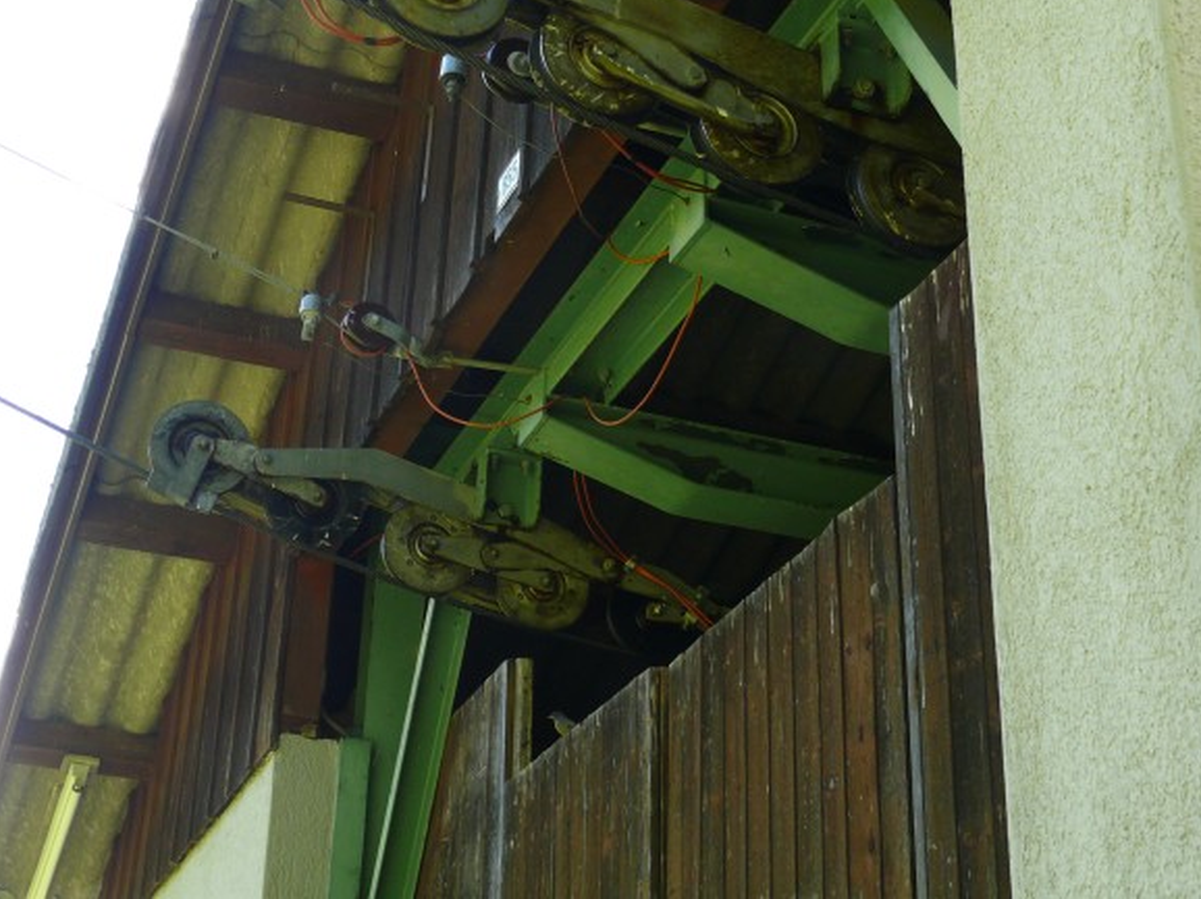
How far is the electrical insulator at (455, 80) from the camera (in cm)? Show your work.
Edge pixels: (455, 55), (448, 100)
Real span ≈ 8.4 cm
Span in the image = sqrt((455 - 448)^2 + (100 - 55)^2) = 46 px
Focal length ≈ 2060 px
Depth = focal length * real span / span in the image = 2060 * 8.4 / 46 = 376.2 cm
